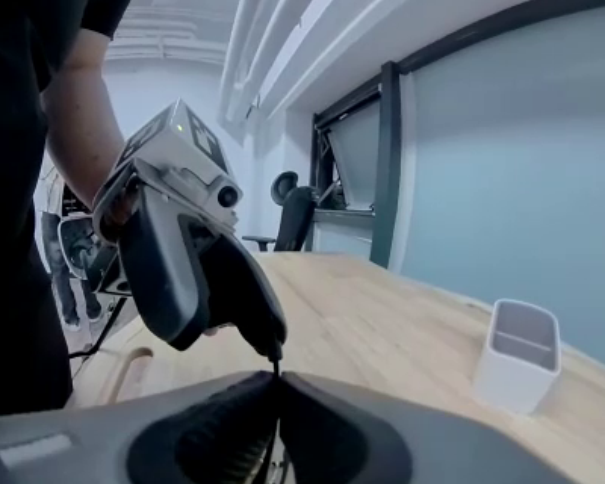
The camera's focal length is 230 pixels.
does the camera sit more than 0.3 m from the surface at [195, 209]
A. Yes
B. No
B
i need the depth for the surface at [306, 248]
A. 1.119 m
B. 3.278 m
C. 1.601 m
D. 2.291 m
D
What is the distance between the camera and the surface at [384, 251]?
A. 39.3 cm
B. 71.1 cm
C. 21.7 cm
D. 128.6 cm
D
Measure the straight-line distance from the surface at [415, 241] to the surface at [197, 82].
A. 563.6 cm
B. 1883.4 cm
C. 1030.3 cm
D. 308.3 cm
D
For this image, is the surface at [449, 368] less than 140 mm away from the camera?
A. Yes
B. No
B
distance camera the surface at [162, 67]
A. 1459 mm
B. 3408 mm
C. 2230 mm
C
